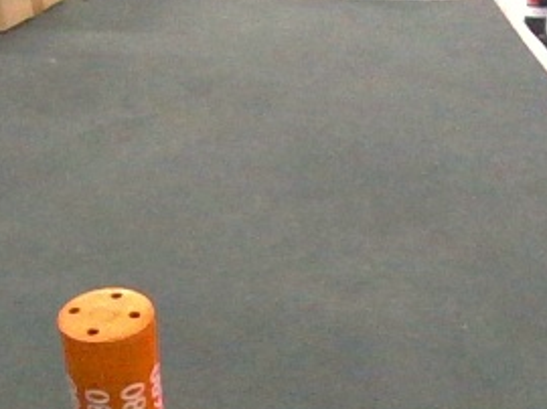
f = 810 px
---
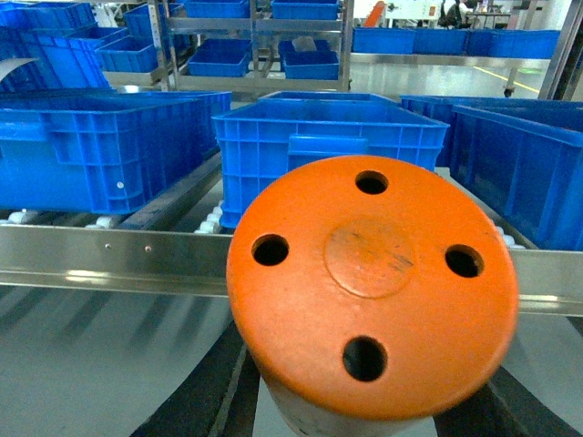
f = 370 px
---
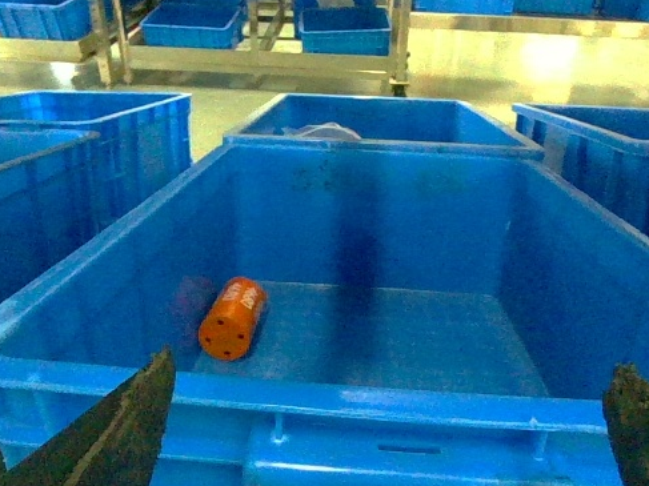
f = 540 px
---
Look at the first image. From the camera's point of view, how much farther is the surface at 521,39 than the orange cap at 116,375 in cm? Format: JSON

{"estimate_cm": 87.3}

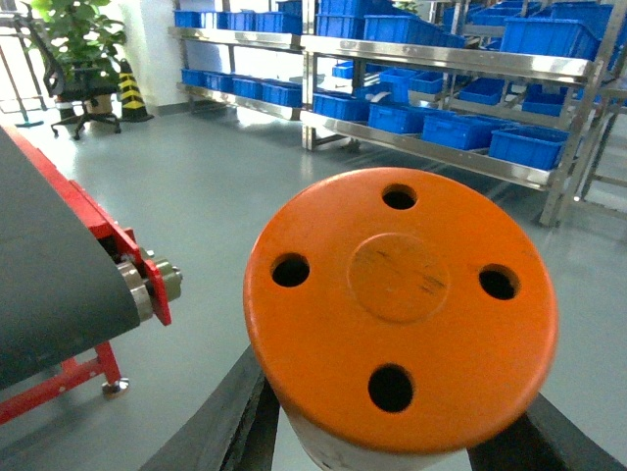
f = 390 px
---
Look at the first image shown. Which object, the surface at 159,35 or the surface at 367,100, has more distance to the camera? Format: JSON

{"estimate": "surface at 159,35"}

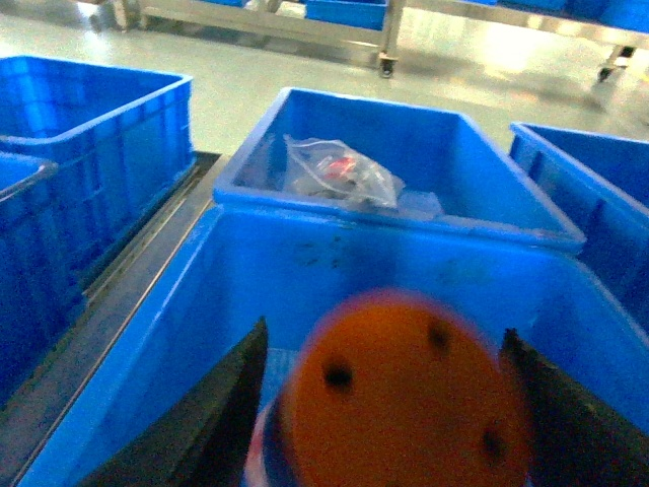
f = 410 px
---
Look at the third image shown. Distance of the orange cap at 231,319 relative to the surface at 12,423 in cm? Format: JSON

{"estimate_cm": 26.3}

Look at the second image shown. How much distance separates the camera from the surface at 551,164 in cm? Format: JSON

{"estimate_cm": 48.3}

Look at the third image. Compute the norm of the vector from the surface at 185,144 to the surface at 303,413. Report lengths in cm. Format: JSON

{"estimate_cm": 88.6}

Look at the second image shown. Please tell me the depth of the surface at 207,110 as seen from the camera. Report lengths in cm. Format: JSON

{"estimate_cm": 101.4}

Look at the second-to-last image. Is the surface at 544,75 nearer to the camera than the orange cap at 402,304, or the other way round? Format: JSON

{"estimate": "orange cap at 402,304"}

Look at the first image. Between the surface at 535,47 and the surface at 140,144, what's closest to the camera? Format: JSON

{"estimate": "surface at 140,144"}

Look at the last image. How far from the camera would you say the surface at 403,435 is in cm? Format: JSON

{"estimate_cm": 7.1}

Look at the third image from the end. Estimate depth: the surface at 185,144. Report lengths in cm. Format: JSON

{"estimate_cm": 98.0}

